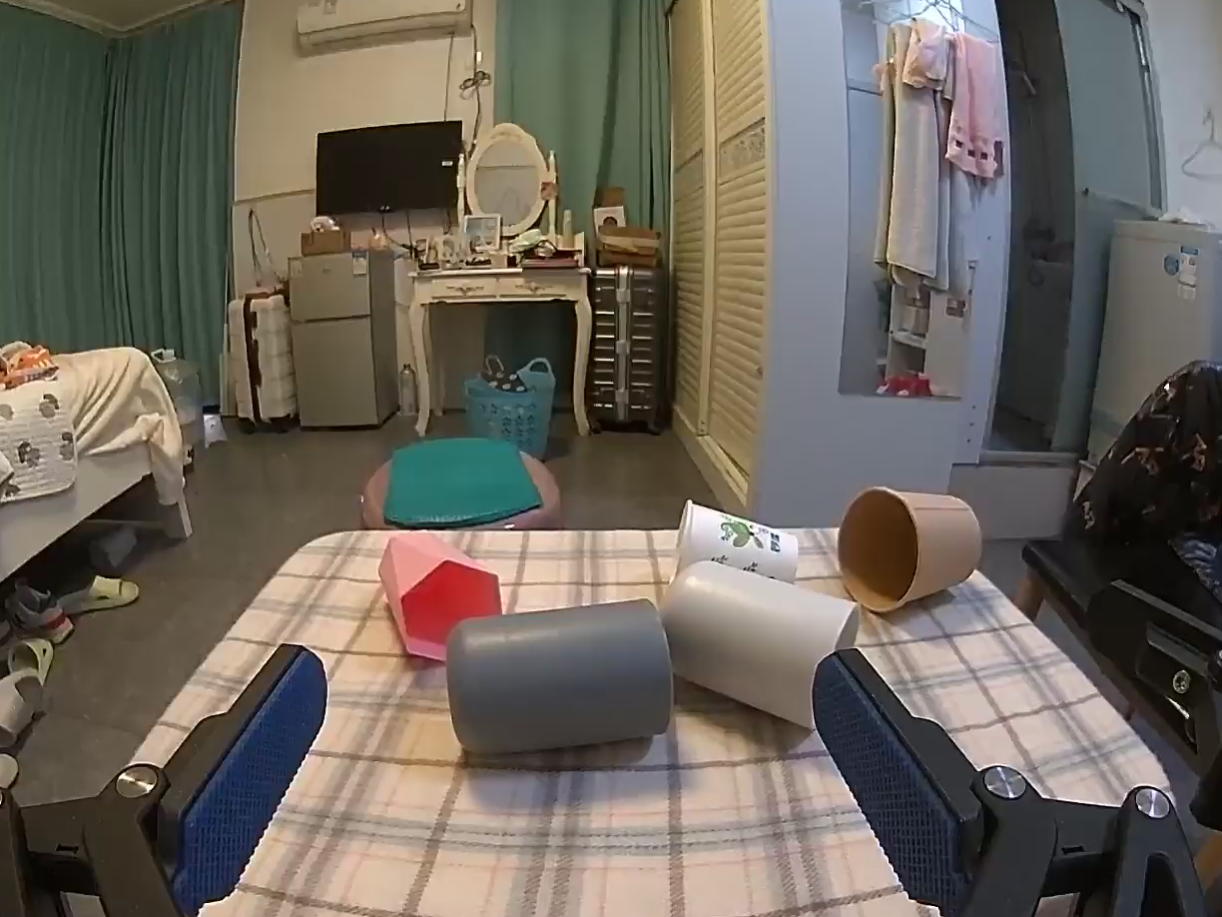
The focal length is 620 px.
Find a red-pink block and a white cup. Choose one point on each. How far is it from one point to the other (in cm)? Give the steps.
Red-pink block: pixel (437, 587), depth ≈ 34.4 cm
White cup: pixel (748, 636), depth ≈ 29.5 cm
Offset in the image plane ≈ 16.7 cm
Depth offset = 34.4 − 29.5 = 4.9 cm
Total distance = √(offset in the image plane² + depth offset²) = √(16.7² + 4.9²) = 17.4 cm
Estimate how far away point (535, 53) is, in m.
2.396
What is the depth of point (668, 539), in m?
0.517
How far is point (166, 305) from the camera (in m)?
2.851
